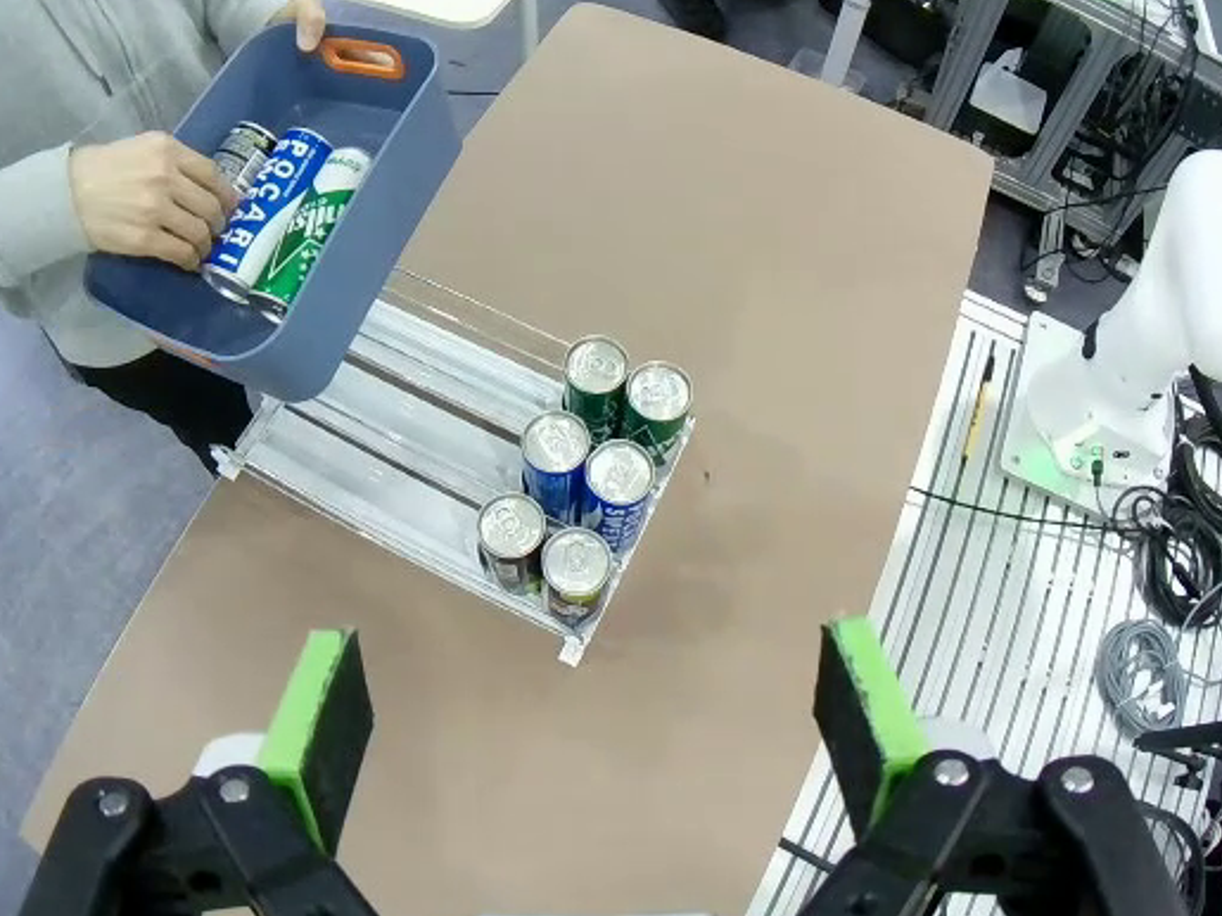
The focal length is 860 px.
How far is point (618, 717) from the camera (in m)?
0.677
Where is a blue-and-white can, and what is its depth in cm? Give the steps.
Location: (620, 468)
Opposite edges: (586, 493), (647, 500)
Apparent size = √((647 - 586)² + (500 - 493)²) = 61 px
True size ≈ 4.5 cm
Depth = focal length · true size / apparent size = 860 · 4.5 / 61 = 63.4 cm
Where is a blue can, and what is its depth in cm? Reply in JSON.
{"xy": [262, 219], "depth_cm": 59.9}
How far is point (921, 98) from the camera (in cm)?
223.7
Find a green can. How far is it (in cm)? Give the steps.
Location: (594, 361)
Opposite edges: (565, 389), (625, 389)
Apparent size = 625 - 565 = 60 px
True size ≈ 4.6 cm
Depth = focal length · true size / apparent size = 860 · 4.6 / 60 = 65.9 cm
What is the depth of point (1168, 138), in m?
1.726
